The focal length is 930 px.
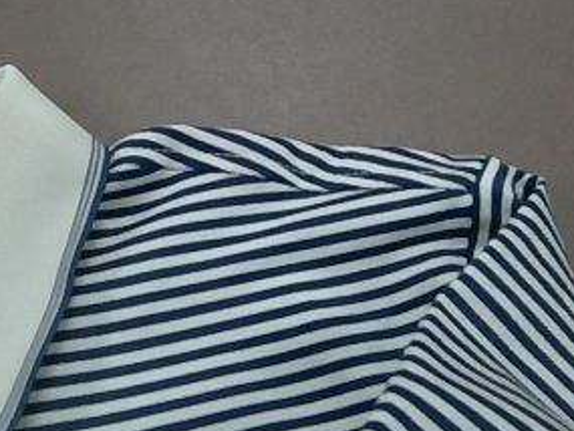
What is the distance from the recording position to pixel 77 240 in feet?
0.885

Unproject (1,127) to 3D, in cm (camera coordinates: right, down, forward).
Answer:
(-8.7, -2.7, 27.9)

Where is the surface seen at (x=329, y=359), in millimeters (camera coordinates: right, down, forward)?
(12, 40, 263)

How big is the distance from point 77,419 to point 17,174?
7.7 centimetres

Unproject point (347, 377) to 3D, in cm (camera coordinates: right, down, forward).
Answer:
(1.6, 4.5, 26.1)

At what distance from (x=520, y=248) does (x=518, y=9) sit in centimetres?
9.9

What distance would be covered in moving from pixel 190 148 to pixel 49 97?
52 millimetres

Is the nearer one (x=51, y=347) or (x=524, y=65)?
(x=51, y=347)

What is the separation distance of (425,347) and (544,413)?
0.115 feet

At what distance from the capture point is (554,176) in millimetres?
295

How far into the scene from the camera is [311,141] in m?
0.296

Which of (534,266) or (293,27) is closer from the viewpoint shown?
(534,266)

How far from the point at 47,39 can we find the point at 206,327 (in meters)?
0.115

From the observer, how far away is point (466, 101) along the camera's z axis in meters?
0.306

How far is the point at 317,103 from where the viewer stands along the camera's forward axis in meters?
0.302

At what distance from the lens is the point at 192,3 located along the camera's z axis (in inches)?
12.43

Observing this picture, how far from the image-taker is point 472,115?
30.4 centimetres

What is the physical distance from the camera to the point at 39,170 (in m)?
0.278

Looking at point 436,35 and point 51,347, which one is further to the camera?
point 436,35

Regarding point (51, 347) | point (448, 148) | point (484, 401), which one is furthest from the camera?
point (448, 148)

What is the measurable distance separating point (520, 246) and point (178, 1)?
140 mm

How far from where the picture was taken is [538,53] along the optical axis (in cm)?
31.6

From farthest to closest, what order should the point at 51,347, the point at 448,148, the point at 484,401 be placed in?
the point at 448,148 → the point at 51,347 → the point at 484,401
